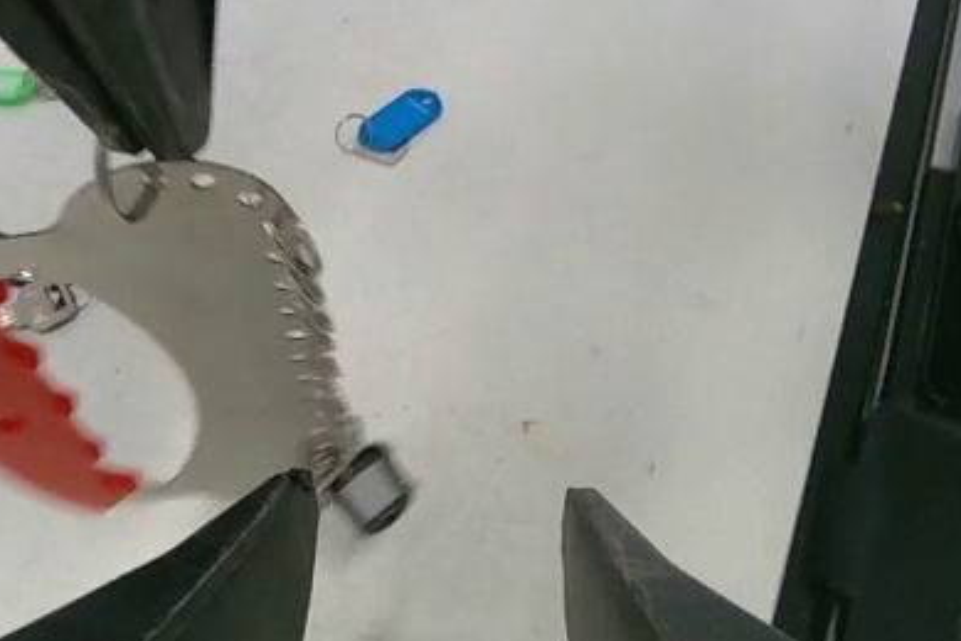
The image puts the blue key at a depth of 468 millimeters.
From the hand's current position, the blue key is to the left.
